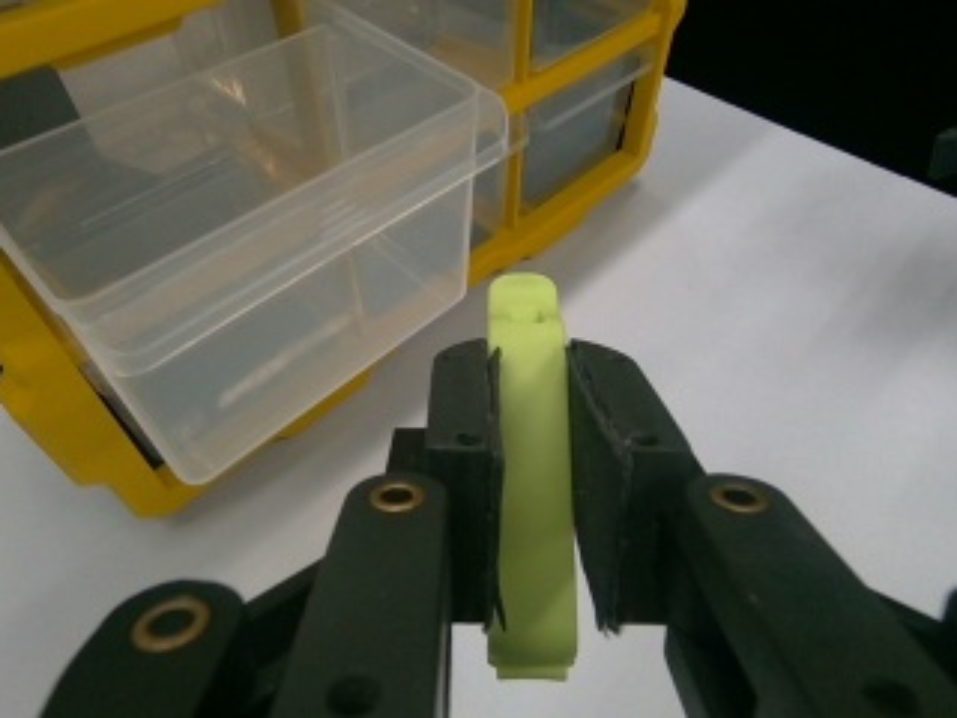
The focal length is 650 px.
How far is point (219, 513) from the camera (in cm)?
30.9
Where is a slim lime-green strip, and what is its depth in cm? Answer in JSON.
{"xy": [533, 644], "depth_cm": 8.2}
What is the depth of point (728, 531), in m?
0.07
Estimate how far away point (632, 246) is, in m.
0.43
